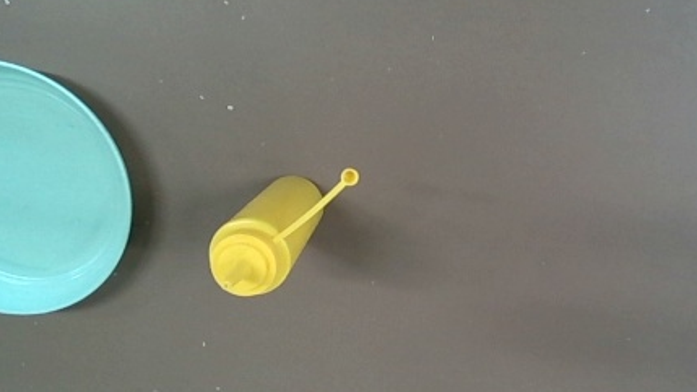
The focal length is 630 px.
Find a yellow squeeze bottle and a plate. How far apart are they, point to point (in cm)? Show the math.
Yellow squeeze bottle: pixel (252, 252), depth ≈ 35.6 cm
Plate: pixel (21, 176), depth ≈ 49.4 cm
Difference in the image plane ≈ 23.1 cm
Depth difference = 49.4 − 35.6 = 13.8 cm
Straight-line distance = √(difference in the image plane² + depth difference²) = √(23.1² + 13.8²) = 26.9 cm
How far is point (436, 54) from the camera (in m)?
0.472
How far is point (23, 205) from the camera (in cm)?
50.0
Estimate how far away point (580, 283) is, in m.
0.517
